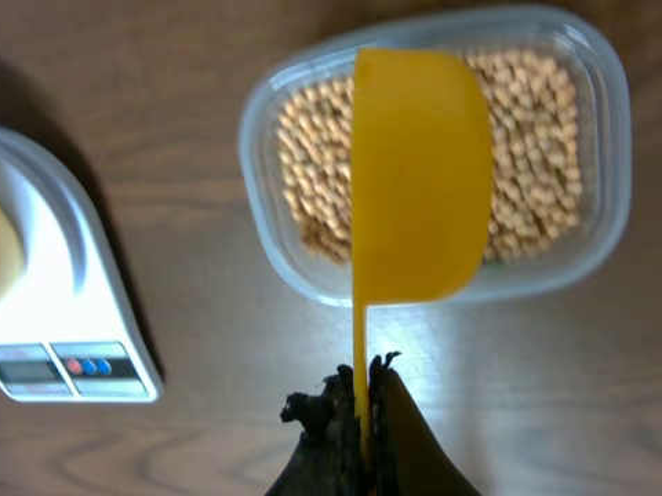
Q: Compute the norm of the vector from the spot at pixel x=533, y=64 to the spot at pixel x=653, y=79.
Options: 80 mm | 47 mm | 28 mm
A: 80 mm
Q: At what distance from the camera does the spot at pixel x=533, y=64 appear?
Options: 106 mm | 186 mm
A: 186 mm
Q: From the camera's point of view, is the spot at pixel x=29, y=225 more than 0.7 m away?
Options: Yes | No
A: No
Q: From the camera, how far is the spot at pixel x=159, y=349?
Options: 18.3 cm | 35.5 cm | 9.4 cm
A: 35.5 cm
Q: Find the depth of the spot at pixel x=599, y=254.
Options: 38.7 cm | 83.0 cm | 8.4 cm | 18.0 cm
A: 18.0 cm
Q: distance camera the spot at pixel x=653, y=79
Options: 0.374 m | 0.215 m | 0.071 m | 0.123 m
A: 0.215 m
